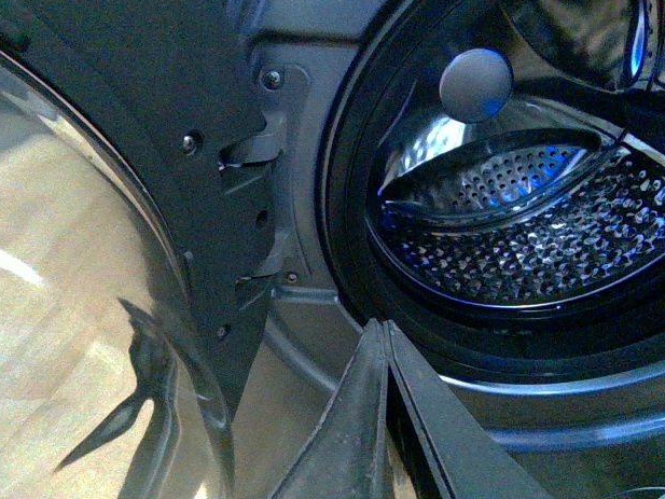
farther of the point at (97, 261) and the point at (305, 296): The point at (305, 296)
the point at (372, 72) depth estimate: 9.0 inches
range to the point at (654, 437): 15.1 inches
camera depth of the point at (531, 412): 15.1 inches
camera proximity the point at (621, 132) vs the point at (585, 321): The point at (585, 321)
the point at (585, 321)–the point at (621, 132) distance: 16.6 inches
